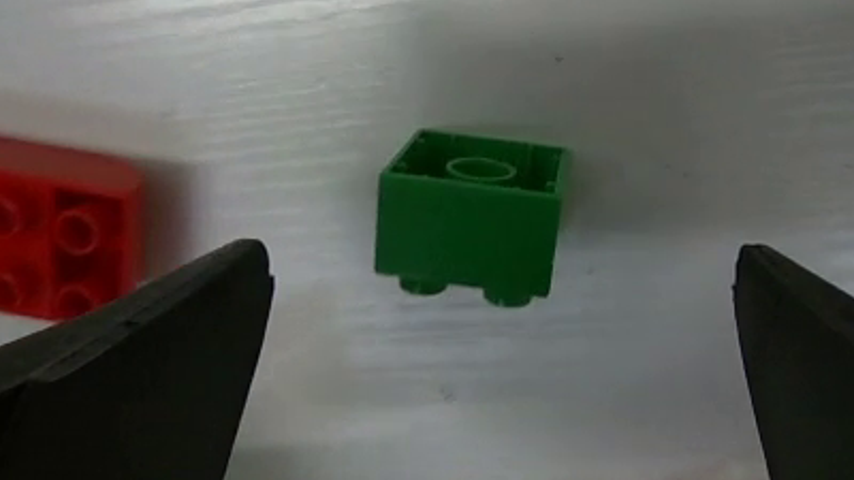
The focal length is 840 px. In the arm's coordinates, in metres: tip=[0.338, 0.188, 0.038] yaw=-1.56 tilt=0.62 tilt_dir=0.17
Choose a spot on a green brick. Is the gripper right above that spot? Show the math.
Green brick: at (472, 205)
Spot straight below the gripper: (498, 263)
Gap right in the picture ≈ -0.004 m
Gap up in the picture ≈ 0.012 m
Picture right, in the arm's axes = (cos(yaw), sin(yaw)) = (cos(-1.56), sin(-1.56)) = (0.011, -1.000)
Picture up, in the arm's axes = (-sin(yaw), cos(yaw)) = (1.000, 0.011)
Move = gap right · picture right + gap up · picture up = -0.004 · (0.011, -1.000) + 0.012 · (1.000, 0.011) = (0.012, 0.004) m
New position = tip + move = (0.338, 0.188) + (0.012, 0.004) = (0.350, 0.192) m
Length of the move = √(0.012² + 0.004²) = 0.013 m
Lined up (within 0.02 m)? 0.013 < 0.02, so yes
